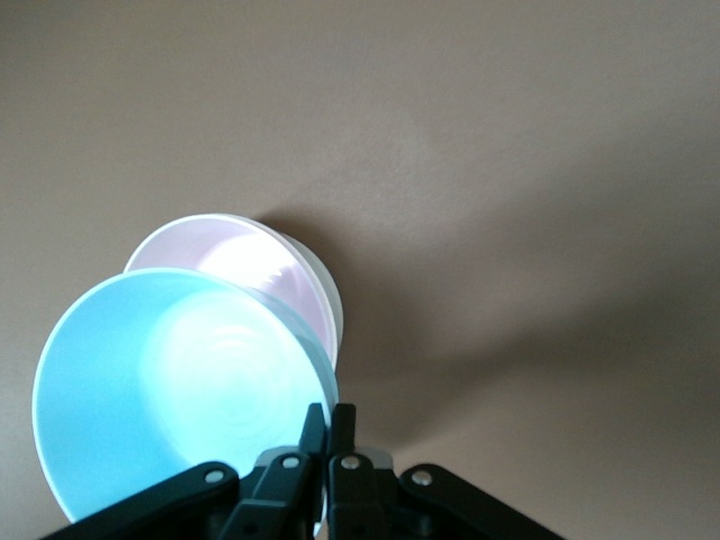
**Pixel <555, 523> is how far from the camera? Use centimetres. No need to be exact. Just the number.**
23

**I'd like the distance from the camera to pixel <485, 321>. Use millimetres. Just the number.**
229

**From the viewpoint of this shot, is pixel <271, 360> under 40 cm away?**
Yes

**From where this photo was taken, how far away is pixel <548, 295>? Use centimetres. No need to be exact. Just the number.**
22

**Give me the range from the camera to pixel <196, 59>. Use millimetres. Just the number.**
254

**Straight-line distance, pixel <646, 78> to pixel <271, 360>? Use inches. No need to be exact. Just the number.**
8

